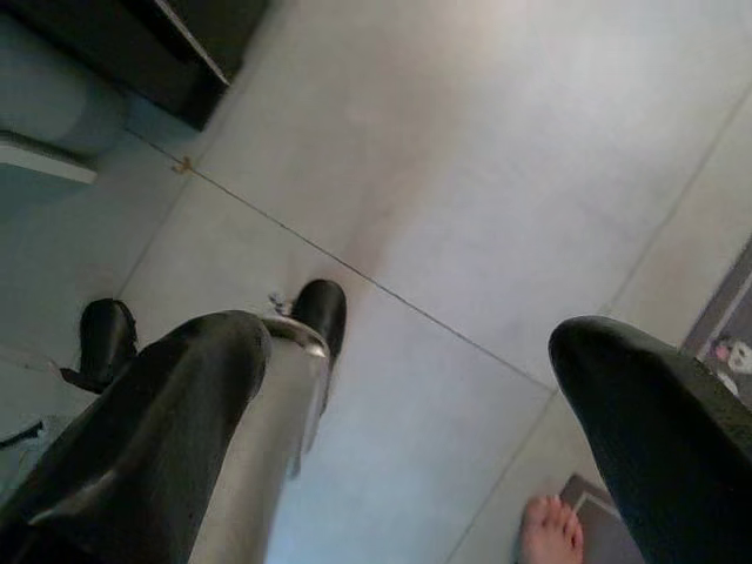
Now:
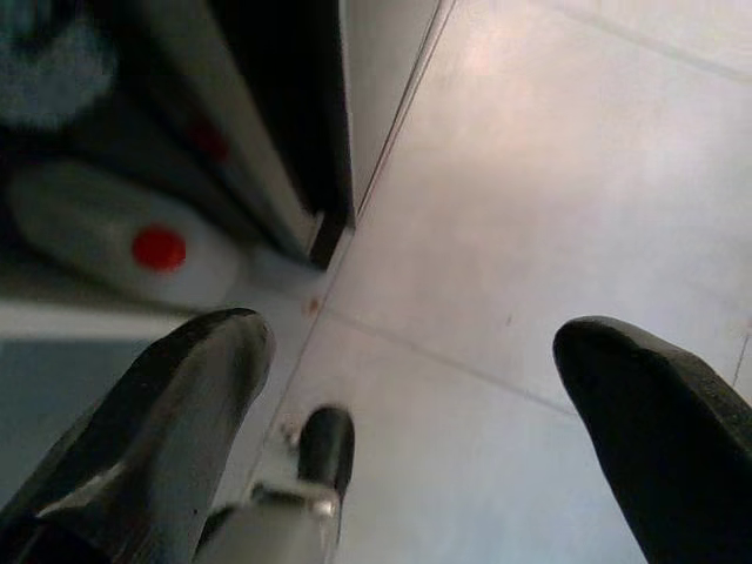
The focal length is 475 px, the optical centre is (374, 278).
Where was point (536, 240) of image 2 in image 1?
[433, 133]
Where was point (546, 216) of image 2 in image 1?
[451, 109]
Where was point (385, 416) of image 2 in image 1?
[243, 289]
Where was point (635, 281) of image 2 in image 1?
[530, 194]
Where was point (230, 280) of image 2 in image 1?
[74, 113]
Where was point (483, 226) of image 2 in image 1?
[379, 108]
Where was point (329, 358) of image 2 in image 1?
[195, 222]
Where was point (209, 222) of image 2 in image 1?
[30, 34]
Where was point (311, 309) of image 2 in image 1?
[184, 167]
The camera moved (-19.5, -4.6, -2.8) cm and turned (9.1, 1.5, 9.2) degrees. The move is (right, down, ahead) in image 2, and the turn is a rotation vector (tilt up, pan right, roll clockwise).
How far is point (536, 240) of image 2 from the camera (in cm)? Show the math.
Same point in image 1: (433, 133)
Lens distortion: small
With the camera's turn undone = (433, 133) rotated by (-9.1, -1.5, -9.2) degrees = (401, 206)
Parallax in x = 401 - 536 = -135 px
Pixels from centre = 401 - 374 = 27 px
Depth = (focal length × move right - pixels from centre × move ahead) / parallax = (475 × (-19.5) - 27 × (-2.8)) / (-135) = (-9262.5 - (-75.6)) / (-135) = -9186.9 / (-135) = 68.1 cm
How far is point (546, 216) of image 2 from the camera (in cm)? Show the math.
Same point in image 1: (451, 109)
Lens distortion: small
With the camera's turn undone = (451, 109) rotated by (-9.1, -1.5, -9.2) degrees = (414, 182)
Parallax in x = 414 - 546 = -132 px
Pixels from centre = 414 - 374 = 40 px
Depth = (focal length × move right - pixels from centre × move ahead) / parallax = (475 × (-19.5) - 40 × (-2.8)) / (-132) = (-9262.5 - (-112)) / (-132) = -9150.5 / (-132) = 69.3 cm
